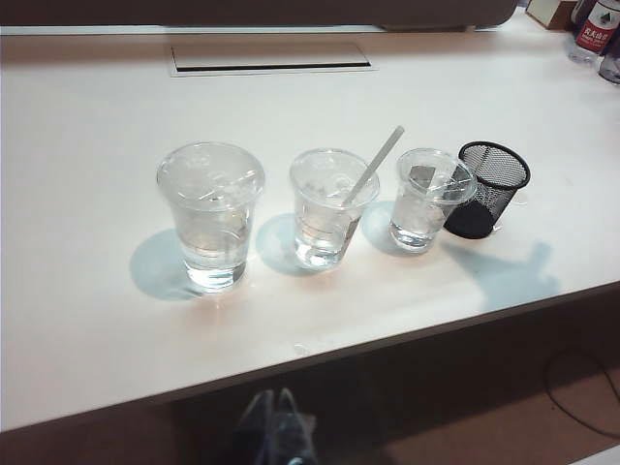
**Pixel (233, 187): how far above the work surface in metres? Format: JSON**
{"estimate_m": 0.142}

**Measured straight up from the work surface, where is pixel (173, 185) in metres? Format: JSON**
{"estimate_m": 0.146}

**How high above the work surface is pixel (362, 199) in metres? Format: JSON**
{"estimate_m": 0.120}

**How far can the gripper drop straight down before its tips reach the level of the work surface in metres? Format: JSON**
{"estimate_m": 0.328}

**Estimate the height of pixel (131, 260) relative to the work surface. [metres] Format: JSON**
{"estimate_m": 0.000}

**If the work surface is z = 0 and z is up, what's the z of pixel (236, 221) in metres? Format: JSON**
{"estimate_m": 0.119}

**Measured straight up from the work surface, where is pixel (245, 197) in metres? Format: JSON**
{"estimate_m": 0.141}

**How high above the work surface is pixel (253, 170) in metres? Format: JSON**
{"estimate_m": 0.144}

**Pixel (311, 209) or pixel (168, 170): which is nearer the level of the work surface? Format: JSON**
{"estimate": "pixel (311, 209)"}

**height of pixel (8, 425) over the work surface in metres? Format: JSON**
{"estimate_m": 0.000}

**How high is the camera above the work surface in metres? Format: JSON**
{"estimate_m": 0.425}

